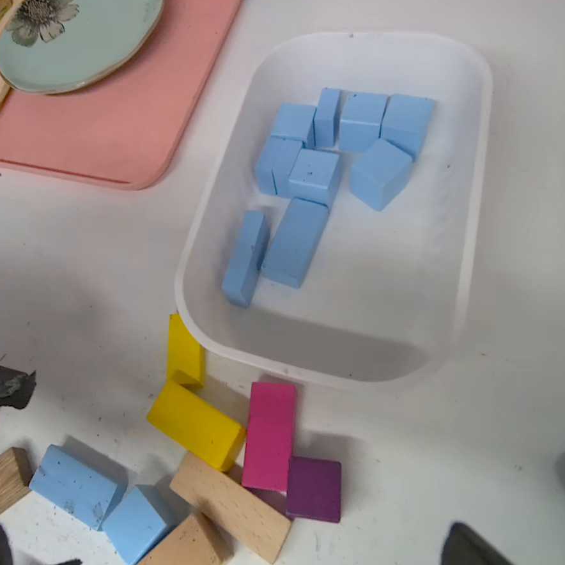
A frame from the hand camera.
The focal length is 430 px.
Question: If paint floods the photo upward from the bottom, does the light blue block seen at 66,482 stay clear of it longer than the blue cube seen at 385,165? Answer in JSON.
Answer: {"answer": "no"}

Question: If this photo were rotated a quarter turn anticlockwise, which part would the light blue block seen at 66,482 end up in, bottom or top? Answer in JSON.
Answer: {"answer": "bottom"}

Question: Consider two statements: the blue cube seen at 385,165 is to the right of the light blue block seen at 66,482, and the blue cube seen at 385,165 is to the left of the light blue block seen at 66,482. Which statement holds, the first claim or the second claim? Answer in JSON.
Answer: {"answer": "the first claim"}

